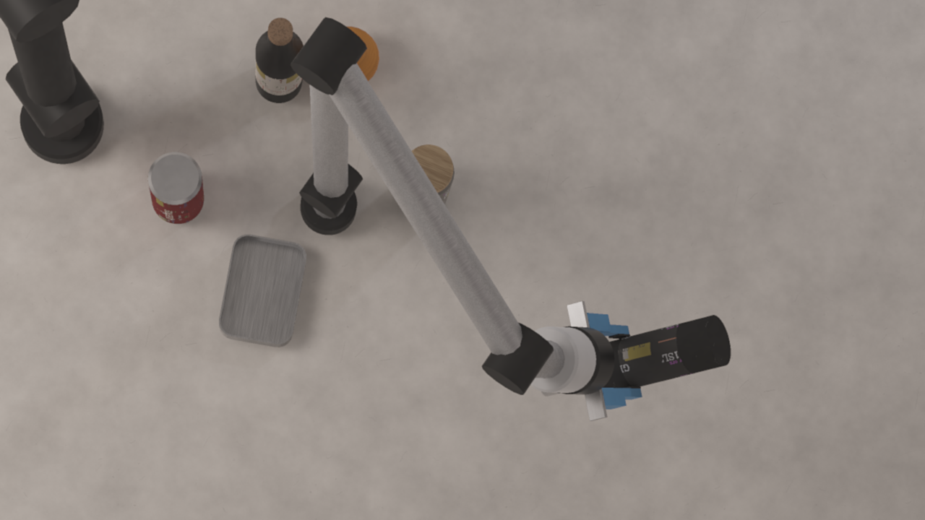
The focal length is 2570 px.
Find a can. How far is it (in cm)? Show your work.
Pixel: (176, 188)
Edge pixels: (149, 190), (202, 185)
Size in pixels = sqrt((202 - 149)**2 + (190 - 185)**2) = 53 px
Real size ~ 6.4 cm
Distance from the camera = focal length * real size / size in pixels = 2570 * 6.4 / 53 = 310.3 cm
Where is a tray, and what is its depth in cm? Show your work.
Pixel: (262, 290)
Edge pixels: (253, 342), (272, 238)
Size in pixels = sqrt((272 - 253)**2 + (342 - 238)**2) = 106 px
Real size ~ 13.5 cm
Distance from the camera = focal length * real size / size in pixels = 2570 * 13.5 / 106 = 327.3 cm
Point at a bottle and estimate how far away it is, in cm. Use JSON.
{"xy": [277, 62], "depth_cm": 313.3}
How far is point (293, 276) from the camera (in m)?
3.244
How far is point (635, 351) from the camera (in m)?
2.965
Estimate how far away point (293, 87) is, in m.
3.237
